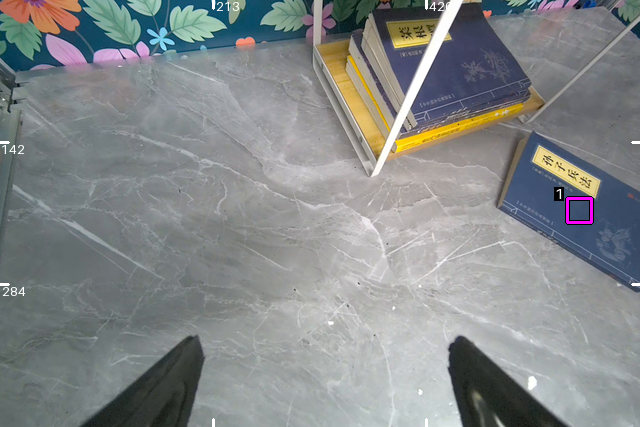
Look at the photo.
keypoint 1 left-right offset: right: 343 mm
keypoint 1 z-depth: 339 mm
